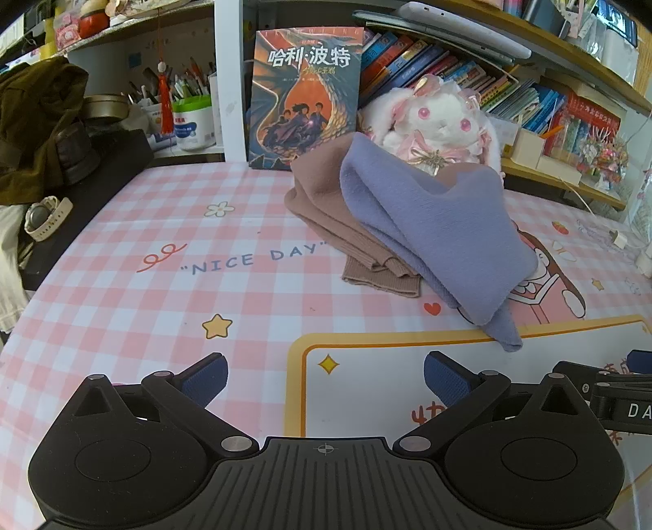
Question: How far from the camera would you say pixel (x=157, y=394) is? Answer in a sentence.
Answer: From the viewpoint of this photo, pixel (x=157, y=394) is 0.077 meters away.

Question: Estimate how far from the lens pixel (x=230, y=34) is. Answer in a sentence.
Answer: The camera's distance to pixel (x=230, y=34) comes out to 0.322 meters.

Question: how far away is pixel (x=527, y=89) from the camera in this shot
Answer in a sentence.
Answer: The estimated depth of pixel (x=527, y=89) from the camera is 0.420 meters.

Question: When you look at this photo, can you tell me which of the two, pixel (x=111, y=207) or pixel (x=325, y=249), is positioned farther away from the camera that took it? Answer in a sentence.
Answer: Out of pixel (x=111, y=207) and pixel (x=325, y=249), the one further from the camera is pixel (x=111, y=207).

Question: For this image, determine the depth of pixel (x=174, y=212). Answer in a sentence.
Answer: Relative to the camera, pixel (x=174, y=212) sits at a depth of 0.360 meters.

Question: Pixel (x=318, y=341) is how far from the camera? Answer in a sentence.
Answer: Pixel (x=318, y=341) lies at roughly 0.236 meters from the camera.

